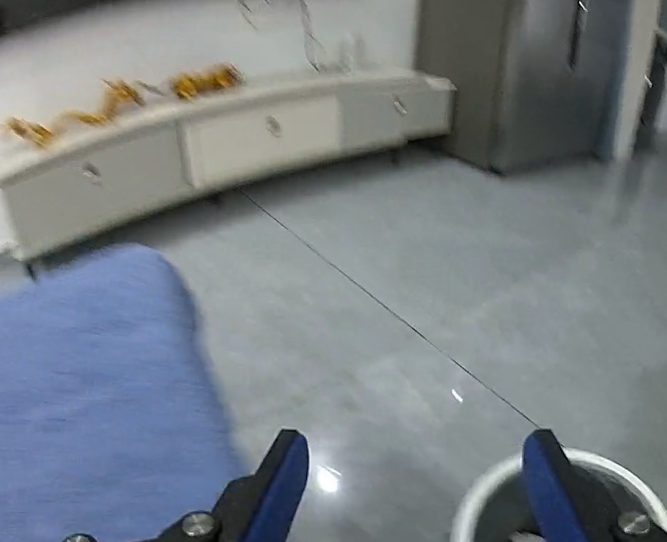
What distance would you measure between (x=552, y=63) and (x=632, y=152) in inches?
53.24

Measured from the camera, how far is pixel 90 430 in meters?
0.234

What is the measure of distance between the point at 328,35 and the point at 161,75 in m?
0.718

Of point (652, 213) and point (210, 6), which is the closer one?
point (210, 6)

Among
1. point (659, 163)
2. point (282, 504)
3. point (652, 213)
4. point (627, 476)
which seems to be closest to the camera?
point (282, 504)

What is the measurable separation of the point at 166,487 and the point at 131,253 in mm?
263

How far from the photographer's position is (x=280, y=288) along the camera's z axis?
1158 millimetres

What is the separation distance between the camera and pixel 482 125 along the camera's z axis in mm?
1784

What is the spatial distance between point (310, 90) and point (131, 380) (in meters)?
1.428

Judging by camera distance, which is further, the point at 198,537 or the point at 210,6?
the point at 210,6

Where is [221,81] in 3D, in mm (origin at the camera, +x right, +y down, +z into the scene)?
(-423, -678, 1450)

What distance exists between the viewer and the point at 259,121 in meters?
1.460

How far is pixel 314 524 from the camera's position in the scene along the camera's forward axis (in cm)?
61.4

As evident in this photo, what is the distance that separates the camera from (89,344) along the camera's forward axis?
30.0cm

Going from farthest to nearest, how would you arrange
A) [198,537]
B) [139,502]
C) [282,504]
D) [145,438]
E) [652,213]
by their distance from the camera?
[652,213], [145,438], [139,502], [282,504], [198,537]

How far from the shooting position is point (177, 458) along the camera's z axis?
21.9cm

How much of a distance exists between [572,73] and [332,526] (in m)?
2.077

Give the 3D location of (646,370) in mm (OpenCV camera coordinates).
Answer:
(735, 224, 833)

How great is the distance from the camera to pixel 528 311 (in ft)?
3.423

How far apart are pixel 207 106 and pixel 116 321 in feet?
3.926

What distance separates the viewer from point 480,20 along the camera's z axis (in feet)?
5.169

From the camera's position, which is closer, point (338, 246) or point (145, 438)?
point (145, 438)

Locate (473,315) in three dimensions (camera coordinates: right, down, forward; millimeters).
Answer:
(342, 107, 1040)
